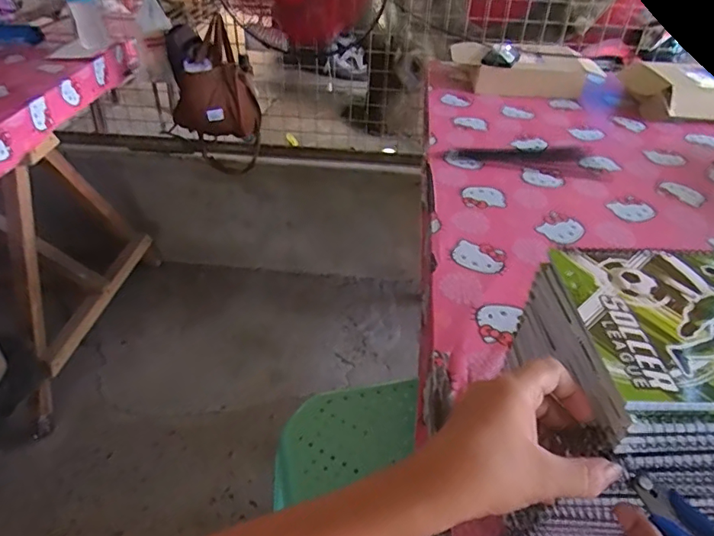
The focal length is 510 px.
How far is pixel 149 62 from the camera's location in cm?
144.7

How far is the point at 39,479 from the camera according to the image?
4.415 ft

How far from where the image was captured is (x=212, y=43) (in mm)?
1333

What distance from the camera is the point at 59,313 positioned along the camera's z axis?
145.0 cm

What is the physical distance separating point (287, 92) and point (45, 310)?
94.0cm

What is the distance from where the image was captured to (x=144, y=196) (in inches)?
71.77

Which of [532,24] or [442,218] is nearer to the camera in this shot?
[442,218]

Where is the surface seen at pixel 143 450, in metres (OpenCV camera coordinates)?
(-0.597, 0.509, 1.419)

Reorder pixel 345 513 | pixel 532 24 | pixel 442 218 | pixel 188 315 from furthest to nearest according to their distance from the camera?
pixel 188 315
pixel 532 24
pixel 442 218
pixel 345 513

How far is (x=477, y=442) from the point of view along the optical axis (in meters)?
0.270

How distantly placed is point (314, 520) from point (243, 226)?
1681 millimetres

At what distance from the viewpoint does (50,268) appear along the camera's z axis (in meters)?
1.506

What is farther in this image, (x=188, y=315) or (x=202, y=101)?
(x=188, y=315)

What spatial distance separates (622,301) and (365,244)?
158.0 centimetres

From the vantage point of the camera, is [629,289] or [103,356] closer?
[629,289]

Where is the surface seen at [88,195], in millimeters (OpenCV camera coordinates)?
(-834, -224, 1572)

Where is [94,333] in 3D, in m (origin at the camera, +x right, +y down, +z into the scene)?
(-0.862, 0.215, 1.667)

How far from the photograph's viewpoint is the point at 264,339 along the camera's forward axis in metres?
1.753

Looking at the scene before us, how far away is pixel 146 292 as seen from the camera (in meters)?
1.884

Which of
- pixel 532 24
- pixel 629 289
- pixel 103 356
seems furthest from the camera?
pixel 103 356

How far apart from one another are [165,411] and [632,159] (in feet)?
4.570

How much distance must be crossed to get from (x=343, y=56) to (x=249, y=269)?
2.972ft

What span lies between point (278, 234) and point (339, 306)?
35.7 centimetres
